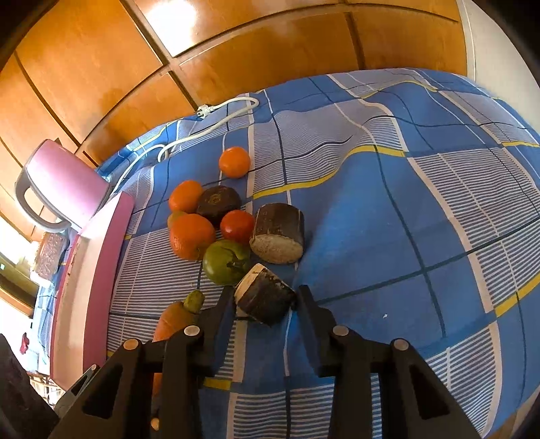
What's the grasp width for the dark cut chunk? Answer: 1.2 inches.
Based on this photo, what's the distance between the green tomato @ <224, 263> and the dark cut chunk @ <267, 301>? Answer: 1.6 inches.
closer one? the red tomato @ <237, 226> / the dark cut chunk Answer: The dark cut chunk.
